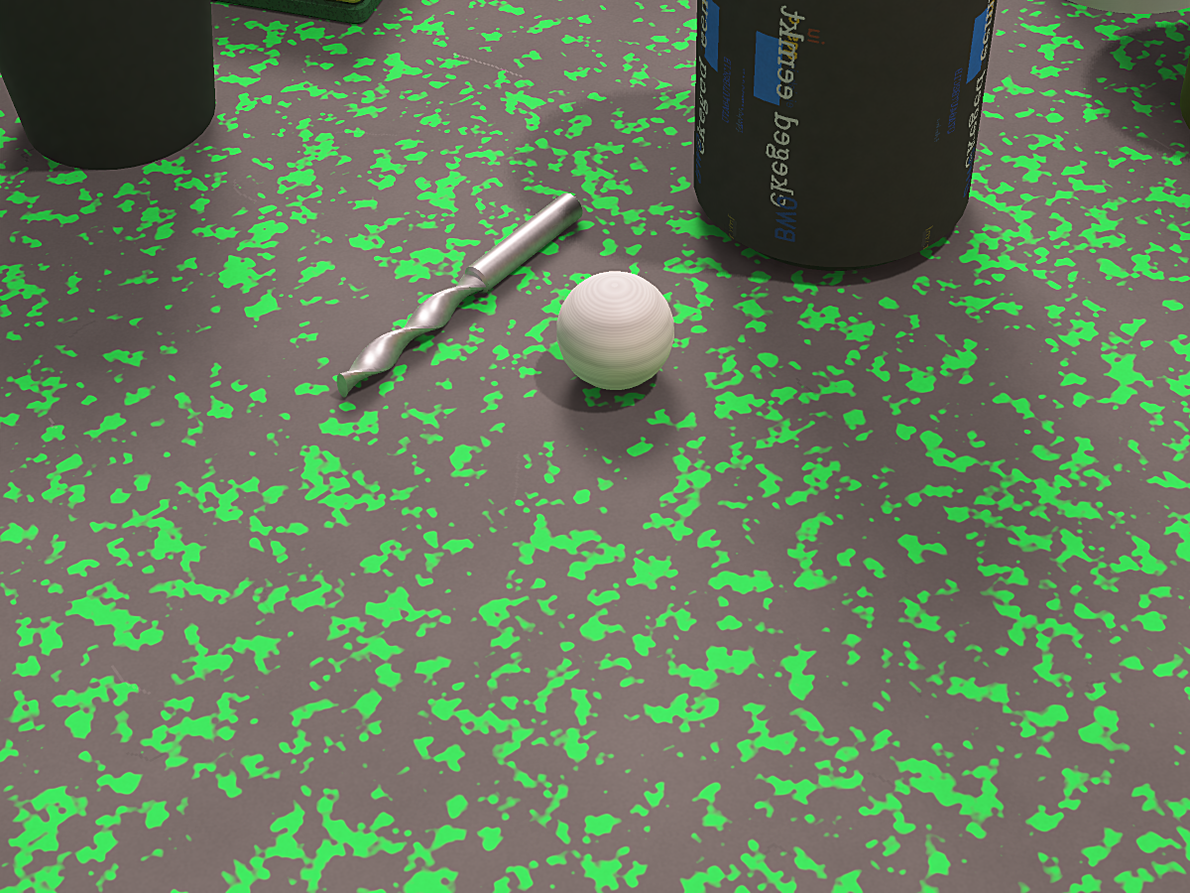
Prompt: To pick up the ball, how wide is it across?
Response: ~25 millimetres

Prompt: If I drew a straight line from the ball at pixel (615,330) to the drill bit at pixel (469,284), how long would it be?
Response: ~50 millimetres

